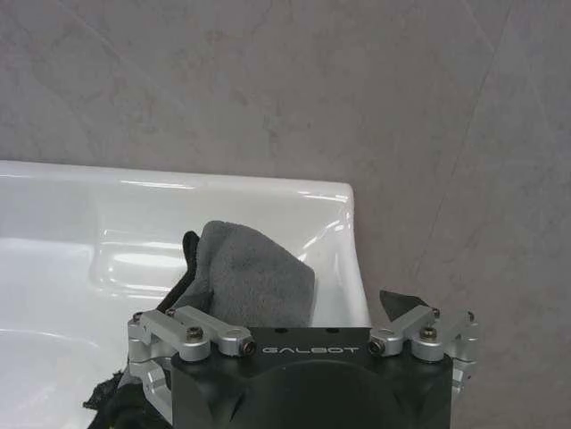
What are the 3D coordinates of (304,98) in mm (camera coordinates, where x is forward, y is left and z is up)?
(277, -20, 94)

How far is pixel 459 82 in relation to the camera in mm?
265

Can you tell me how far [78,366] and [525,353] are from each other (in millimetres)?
500

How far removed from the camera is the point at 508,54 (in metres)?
0.253

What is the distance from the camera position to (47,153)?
30.9 cm

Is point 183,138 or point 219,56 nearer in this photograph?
point 219,56

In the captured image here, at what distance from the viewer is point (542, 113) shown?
10.84 inches

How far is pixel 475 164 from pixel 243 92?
0.687ft

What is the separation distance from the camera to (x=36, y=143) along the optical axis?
0.997 feet

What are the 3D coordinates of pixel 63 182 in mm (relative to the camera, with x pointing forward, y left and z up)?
(301, 188, 30)

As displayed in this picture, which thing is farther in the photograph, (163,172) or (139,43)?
(163,172)

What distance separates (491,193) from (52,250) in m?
0.408

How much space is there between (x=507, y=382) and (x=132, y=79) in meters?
0.579

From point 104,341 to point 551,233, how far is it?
0.410 m

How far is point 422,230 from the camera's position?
0.342 meters

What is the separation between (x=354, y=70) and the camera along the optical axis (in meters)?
0.264

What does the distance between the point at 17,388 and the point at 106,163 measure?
183 mm

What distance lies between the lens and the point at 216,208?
303 mm

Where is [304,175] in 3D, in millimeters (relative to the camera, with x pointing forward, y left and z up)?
(314, -22, 37)

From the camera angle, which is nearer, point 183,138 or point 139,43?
point 139,43

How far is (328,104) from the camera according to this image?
27.8 cm
